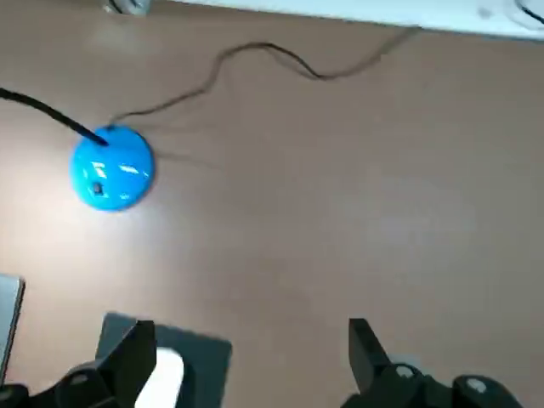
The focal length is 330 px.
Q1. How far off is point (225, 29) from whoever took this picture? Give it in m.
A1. 0.534 m.

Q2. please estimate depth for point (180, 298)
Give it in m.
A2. 0.508 m.

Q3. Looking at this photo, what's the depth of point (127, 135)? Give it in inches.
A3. 20.8 in.

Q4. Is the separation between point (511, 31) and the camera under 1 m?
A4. Yes.

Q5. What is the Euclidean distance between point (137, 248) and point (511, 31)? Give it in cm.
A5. 65.7 cm.

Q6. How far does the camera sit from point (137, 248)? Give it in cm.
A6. 52.2 cm.

